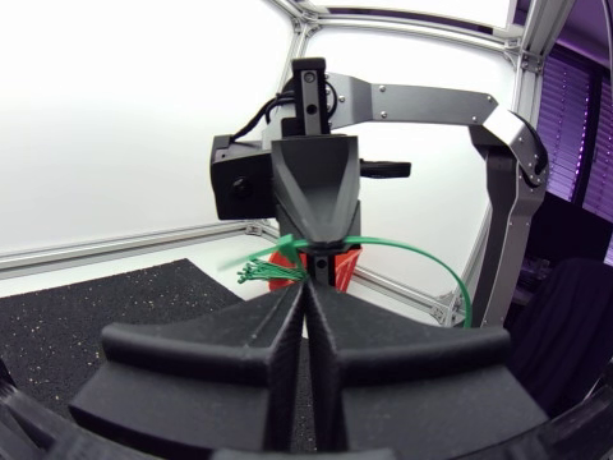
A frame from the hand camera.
Prompt: If I drew a straight line from the surface at (123, 64) to the surface at (307, 284), how long would it be?
(A) 294 cm
(B) 28 cm
(C) 135 cm
(D) 62 cm
Response: (D)

Prompt: What depth does the camera see the surface at (123, 64) at?
(A) 44 cm
(B) 75 cm
(C) 15 cm
(D) 25 cm
Response: (A)

Prompt: Find the real distance, not the image one, between the surface at (308, 224) and the surface at (378, 297).
(A) 72 cm
(B) 23 cm
(C) 41 cm
(D) 127 cm
Response: (A)

Prompt: Tell which is farther away: the surface at (542, 231) or the surface at (378, 297).
(A) the surface at (542, 231)
(B) the surface at (378, 297)
Response: (A)

Prompt: Checking: how far is the surface at (308, 224) from my camera right now?
(A) 11 cm
(B) 24 cm
(C) 16 cm
Response: (A)

Prompt: Give me the range from the camera to the surface at (436, 15).
(A) 56 cm
(B) 145 cm
(C) 90 cm
Response: (A)

